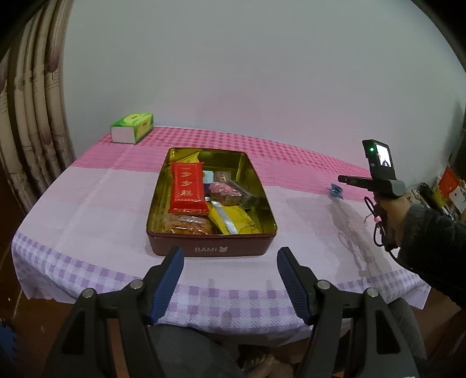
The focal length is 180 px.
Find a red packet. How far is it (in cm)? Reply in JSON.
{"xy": [186, 186], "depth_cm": 28.0}
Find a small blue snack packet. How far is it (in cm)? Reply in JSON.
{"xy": [336, 190], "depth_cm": 42.8}
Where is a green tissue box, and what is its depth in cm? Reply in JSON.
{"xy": [132, 128], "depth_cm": 43.3}
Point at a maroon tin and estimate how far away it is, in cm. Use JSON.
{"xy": [210, 249], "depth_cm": 23.1}
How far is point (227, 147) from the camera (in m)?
0.53
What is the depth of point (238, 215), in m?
0.28
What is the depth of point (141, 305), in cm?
6.1
